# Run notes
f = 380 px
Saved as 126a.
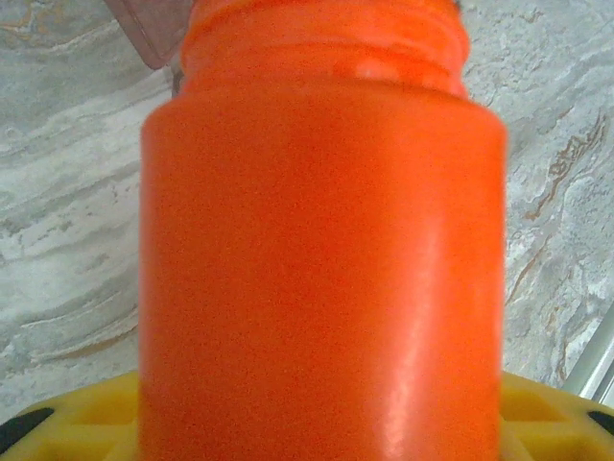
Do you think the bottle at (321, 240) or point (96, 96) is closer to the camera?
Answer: The bottle at (321, 240)
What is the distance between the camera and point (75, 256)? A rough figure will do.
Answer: Approx. 10 centimeters
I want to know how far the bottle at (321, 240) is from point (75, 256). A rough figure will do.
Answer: Approx. 9 centimeters
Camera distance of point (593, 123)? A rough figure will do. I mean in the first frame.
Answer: Approx. 19 centimeters
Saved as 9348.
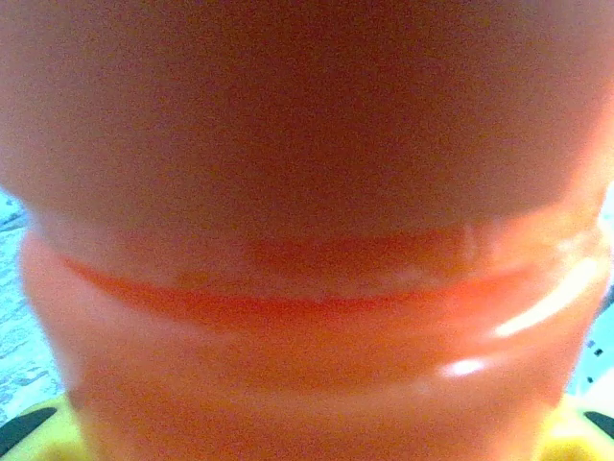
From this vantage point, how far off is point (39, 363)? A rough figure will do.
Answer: Approx. 41 centimeters
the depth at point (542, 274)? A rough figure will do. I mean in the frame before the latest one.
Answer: Approx. 18 centimeters
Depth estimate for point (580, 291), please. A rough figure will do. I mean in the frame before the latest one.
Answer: Approx. 19 centimeters
